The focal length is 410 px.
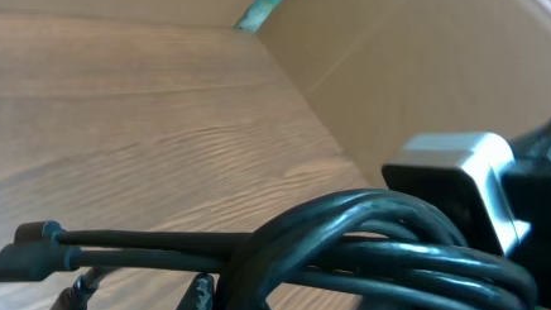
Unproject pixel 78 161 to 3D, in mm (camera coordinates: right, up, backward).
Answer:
(-244, -8, -486)

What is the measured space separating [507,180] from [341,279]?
83 mm

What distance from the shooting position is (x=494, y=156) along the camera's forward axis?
0.488ft

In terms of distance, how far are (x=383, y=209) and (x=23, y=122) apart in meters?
0.494

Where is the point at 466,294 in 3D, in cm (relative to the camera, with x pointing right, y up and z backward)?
(4.6, -3.4, -10.5)

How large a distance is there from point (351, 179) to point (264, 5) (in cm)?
45.2

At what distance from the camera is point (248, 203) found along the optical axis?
25.13 inches

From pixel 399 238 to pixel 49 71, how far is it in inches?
22.33

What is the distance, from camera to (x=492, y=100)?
767mm

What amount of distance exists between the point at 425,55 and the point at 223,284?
0.815m

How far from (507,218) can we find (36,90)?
53.9 cm

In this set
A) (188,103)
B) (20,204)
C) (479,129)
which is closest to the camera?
(20,204)

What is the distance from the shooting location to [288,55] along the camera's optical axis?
982 mm

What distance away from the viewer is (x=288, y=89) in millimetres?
960

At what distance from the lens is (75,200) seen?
1.483ft

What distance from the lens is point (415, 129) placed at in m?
0.851

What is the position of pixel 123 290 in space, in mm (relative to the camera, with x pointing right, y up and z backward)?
(-164, -146, -428)

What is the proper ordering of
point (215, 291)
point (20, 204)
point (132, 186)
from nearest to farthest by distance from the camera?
point (215, 291), point (20, 204), point (132, 186)

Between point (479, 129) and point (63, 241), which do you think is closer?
point (63, 241)

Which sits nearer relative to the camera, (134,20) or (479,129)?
(134,20)

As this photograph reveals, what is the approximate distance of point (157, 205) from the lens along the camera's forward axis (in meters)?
0.523

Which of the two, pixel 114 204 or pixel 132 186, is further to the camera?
pixel 132 186

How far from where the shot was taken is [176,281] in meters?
0.477
